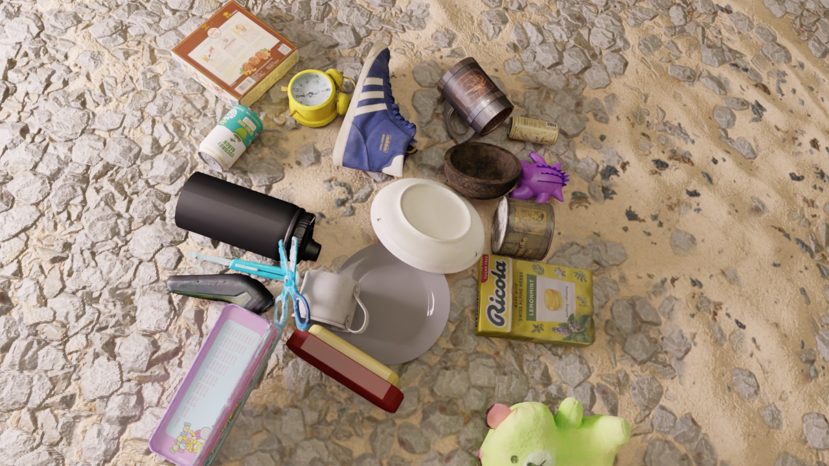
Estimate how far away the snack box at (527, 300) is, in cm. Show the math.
Endpoints: (477, 293), (593, 308)
Real size ≈ 17.5 cm
Size in pixels = sqrt((593 - 477)^2 + (308 - 293)^2) = 117 px
Focal length ≈ 590 px
Depth = focal length * real size / size in pixels = 590 * 17.5 / 117 = 88.2 cm
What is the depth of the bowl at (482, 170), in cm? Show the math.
Endpoints: (444, 168), (521, 168)
Real size ≈ 12.3 cm
Size in pixels = 521 - 444 = 77 px
Depth = focal length * real size / size in pixels = 590 * 12.3 / 77 = 94.2 cm
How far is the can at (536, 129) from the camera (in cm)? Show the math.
Endpoints: (509, 126), (558, 135)
Real size ≈ 8.4 cm
Size in pixels = sqrt((558 - 509)^2 + (135 - 126)^2) = 50 px
Depth = focal length * real size / size in pixels = 590 * 8.4 / 50 = 99.1 cm
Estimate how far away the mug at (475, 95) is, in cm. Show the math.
Endpoints: (445, 73), (494, 130)
Real size ≈ 12.6 cm
Size in pixels = sqrt((494 - 445)^2 + (130 - 73)^2) = 75 px
Depth = focal length * real size / size in pixels = 590 * 12.6 / 75 = 99.1 cm
